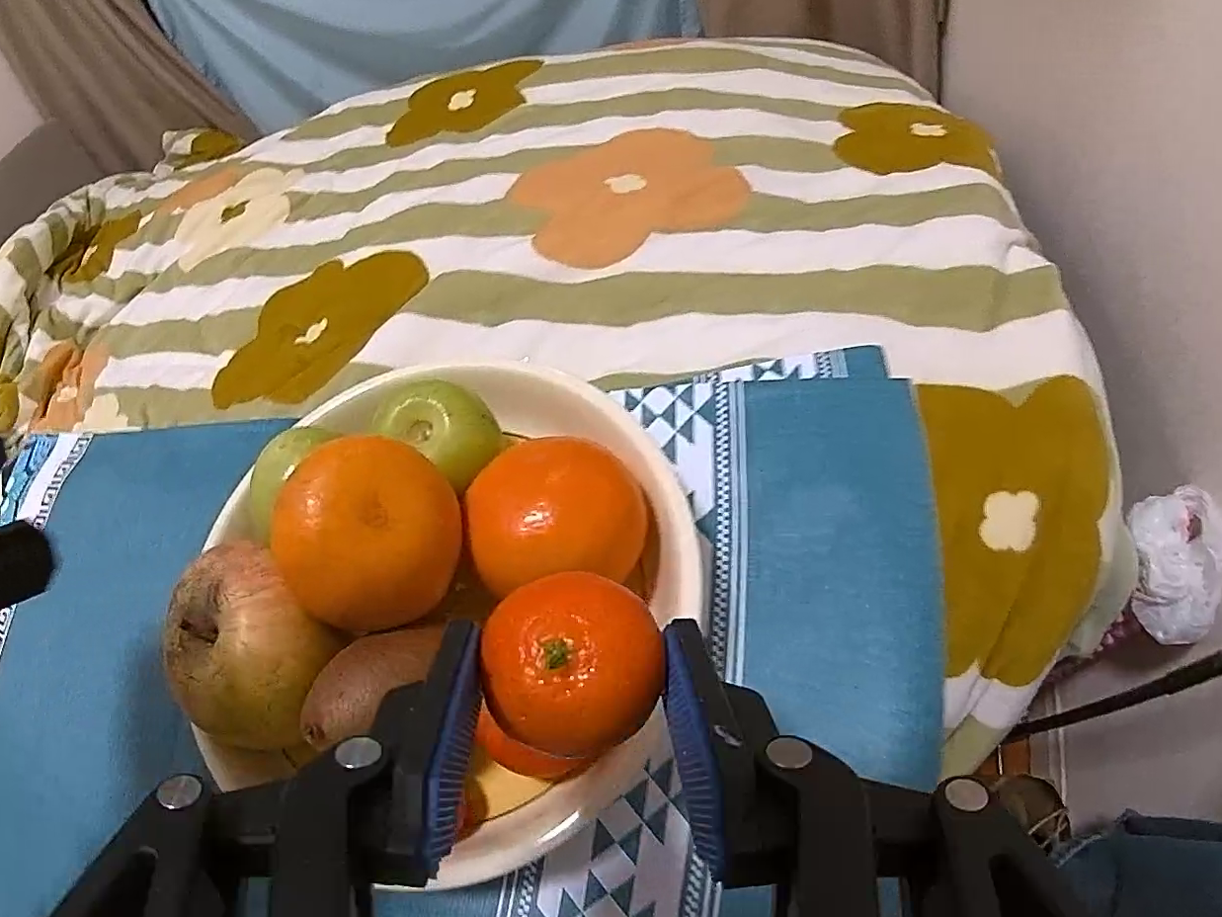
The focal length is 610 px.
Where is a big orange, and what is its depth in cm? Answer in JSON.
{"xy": [366, 526], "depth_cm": 15.7}
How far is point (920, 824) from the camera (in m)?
0.062
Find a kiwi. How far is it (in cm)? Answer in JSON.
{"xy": [349, 691], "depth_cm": 14.7}
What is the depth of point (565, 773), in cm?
16.6
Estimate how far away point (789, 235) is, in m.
0.555
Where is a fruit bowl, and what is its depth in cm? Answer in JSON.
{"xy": [529, 815], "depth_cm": 16.2}
